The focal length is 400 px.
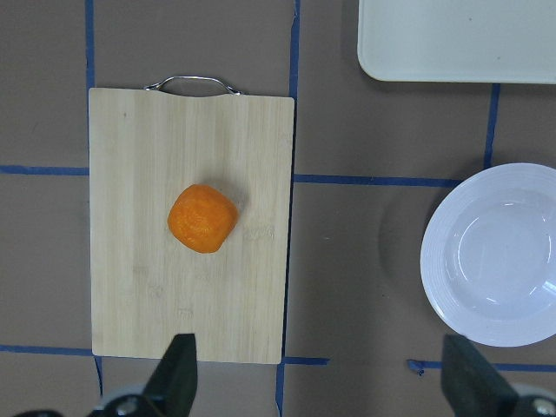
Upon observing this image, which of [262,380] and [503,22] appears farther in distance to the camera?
[262,380]

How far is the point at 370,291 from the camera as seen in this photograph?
51.4 cm

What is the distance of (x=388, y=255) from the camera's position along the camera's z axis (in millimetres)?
507

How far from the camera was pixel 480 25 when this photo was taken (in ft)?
1.53

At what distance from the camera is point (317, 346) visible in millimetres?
525

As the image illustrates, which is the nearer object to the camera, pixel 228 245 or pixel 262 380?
pixel 228 245

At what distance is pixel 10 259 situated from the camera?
1.678 feet

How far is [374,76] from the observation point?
0.47m

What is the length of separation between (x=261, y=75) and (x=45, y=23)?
26.0 cm

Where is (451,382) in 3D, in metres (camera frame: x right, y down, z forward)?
(0.059, 0.061, 0.139)

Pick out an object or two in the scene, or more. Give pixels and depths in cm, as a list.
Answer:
- plate [495,253]: 50.2 cm

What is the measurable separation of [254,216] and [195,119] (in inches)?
5.34

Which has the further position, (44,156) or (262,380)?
(262,380)

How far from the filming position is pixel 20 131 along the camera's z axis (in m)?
0.49

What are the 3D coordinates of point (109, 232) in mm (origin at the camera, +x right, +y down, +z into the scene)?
(-213, 30, 496)

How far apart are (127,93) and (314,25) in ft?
0.77

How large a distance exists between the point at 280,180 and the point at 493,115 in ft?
0.88

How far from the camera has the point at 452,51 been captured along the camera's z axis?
0.47m
